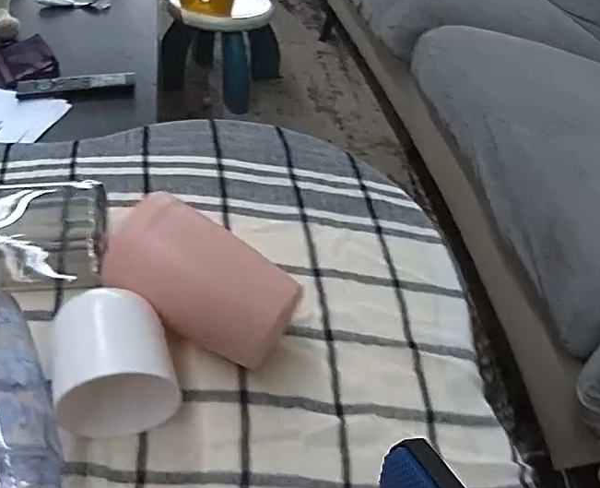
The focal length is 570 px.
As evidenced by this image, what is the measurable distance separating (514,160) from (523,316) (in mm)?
225

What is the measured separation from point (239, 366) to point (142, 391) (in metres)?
0.08

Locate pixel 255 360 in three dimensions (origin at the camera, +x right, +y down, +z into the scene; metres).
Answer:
(-0.024, 0.066, 0.320)

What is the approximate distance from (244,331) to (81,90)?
1.713 ft

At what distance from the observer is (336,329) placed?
0.38m

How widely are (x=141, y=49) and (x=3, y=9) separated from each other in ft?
0.88

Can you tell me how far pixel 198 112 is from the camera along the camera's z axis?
142.9 cm

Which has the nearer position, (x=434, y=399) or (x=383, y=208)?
(x=434, y=399)

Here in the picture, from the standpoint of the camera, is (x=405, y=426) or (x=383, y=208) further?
(x=383, y=208)

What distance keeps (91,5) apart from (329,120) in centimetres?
71.3

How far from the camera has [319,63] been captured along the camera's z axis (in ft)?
5.57

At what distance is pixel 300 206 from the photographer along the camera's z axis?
45.6 centimetres

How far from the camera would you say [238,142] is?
50.0cm

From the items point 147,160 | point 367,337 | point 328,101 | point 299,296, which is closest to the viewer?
point 299,296

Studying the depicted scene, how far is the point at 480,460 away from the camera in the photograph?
12.96 inches

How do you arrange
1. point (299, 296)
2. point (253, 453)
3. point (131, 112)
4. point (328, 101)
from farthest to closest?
1. point (328, 101)
2. point (131, 112)
3. point (299, 296)
4. point (253, 453)

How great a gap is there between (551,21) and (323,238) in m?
1.15

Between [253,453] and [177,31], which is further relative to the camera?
[177,31]

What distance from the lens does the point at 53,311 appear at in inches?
13.72

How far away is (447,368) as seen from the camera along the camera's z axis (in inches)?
14.74

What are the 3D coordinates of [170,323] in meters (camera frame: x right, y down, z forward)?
(-0.073, 0.045, 0.315)

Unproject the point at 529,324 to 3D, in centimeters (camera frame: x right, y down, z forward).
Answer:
(34.5, 10.9, 78.9)

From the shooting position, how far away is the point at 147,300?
1.021 feet
